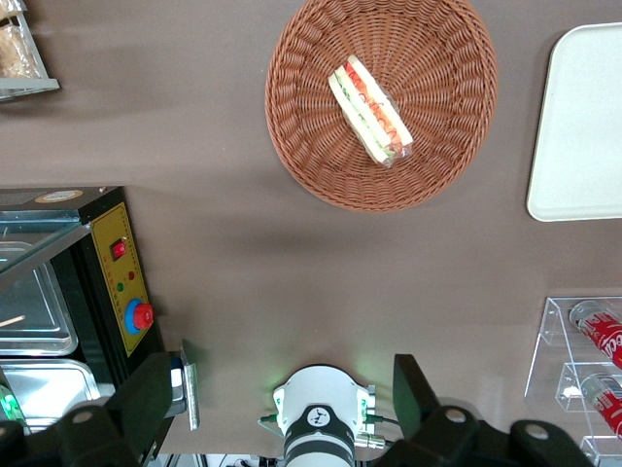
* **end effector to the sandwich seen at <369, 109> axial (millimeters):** 317
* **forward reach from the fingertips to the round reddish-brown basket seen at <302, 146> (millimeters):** 400
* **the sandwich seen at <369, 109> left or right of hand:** right
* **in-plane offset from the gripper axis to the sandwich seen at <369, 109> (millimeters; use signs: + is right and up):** [81, 156]
